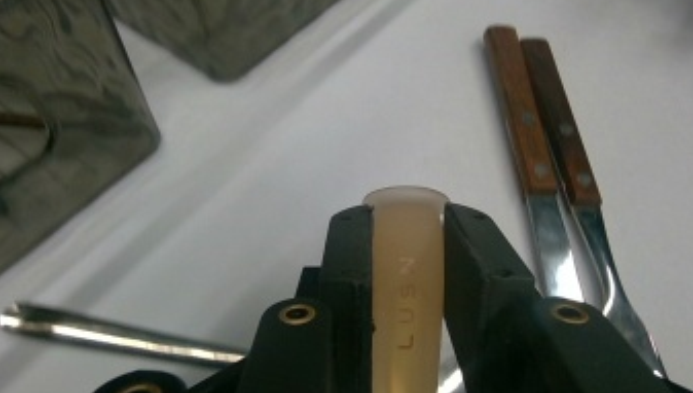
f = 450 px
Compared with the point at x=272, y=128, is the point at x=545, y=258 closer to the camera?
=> yes
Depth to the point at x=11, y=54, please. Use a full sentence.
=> From the lens, the point at x=11, y=54 is about 118 mm away.
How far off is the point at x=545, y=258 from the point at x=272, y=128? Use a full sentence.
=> Measured in 3D, the distance from the point at x=272, y=128 to the point at x=545, y=258 is 123 mm.
